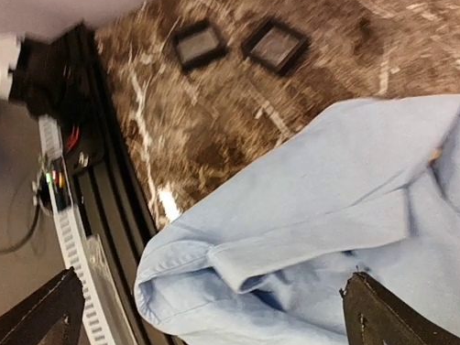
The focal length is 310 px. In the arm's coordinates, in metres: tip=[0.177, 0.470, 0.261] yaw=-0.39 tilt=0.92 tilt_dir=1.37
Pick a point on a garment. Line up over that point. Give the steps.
Garment: at (246, 274)
Going straight down, the gripper lands at: (263, 281)
Error right in the image ≈ -0.008 m
Error up in the image ≈ 0.006 m
Image right, in the arm's axes = (cos(yaw), sin(yaw)) = (cos(-0.39), sin(-0.39)) = (0.925, -0.380)
Image up, in the arm's axes = (-sin(yaw), cos(yaw)) = (0.380, 0.925)
Move = error right * image right + error up * image up = -0.008 * (0.925, -0.380) + 0.006 * (0.380, 0.925) = (-0.005, 0.009) m
Target = tip + move = (0.177, 0.470) + (-0.005, 0.009) = (0.172, 0.479) m
Distance to move = sqrt((-0.005)^2 + 0.009^2) = 0.010 m
Lined up to begin with (within 0.02 m)? 0.010 < 0.02, so yes
